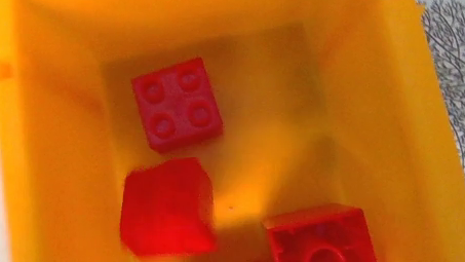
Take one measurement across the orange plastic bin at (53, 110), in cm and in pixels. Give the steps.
Physical size ≈ 11.9 cm
Edge pixels: (7, 198), (438, 84)
Apparent size = √((438 − 7)² + (198 − 84)²) = 446 px
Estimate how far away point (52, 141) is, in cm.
12.9
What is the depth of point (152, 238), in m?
0.140
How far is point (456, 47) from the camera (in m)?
0.175
